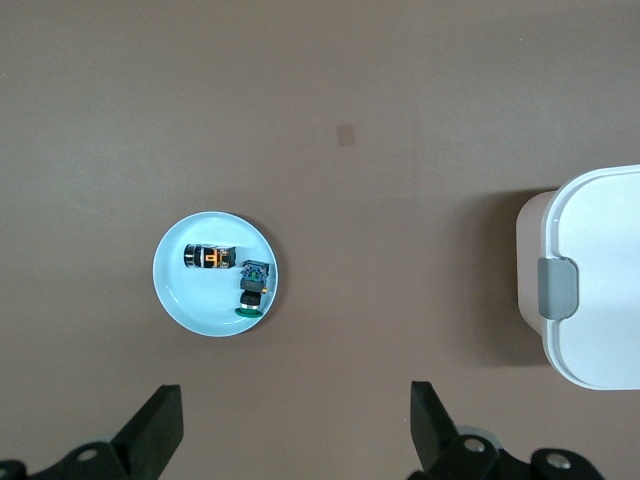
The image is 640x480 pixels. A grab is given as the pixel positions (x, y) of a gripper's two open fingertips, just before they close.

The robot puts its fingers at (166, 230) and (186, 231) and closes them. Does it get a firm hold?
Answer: No

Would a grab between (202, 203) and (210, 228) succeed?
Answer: Yes

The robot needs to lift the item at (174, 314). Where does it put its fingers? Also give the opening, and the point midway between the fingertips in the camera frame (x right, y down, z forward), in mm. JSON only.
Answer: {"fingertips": [[236, 272], [268, 322]], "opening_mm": 87, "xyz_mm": [-104, 78, 571]}

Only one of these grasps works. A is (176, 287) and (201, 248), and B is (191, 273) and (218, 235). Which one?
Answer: B

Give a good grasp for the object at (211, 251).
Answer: [[213, 238], [213, 271]]

